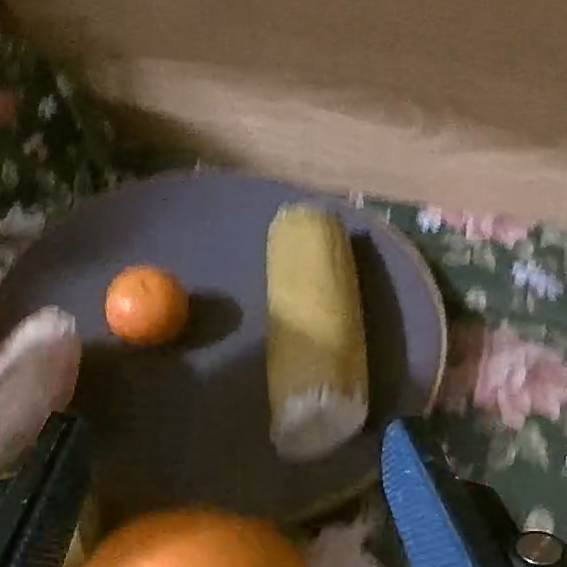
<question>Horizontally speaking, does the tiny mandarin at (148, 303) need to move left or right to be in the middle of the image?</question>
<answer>Right.</answer>
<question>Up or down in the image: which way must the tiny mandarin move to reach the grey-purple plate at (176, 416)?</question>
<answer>Down.</answer>
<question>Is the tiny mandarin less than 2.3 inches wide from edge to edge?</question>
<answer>Yep.</answer>
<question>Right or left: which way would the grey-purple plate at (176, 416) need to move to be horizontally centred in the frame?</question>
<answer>Right.</answer>
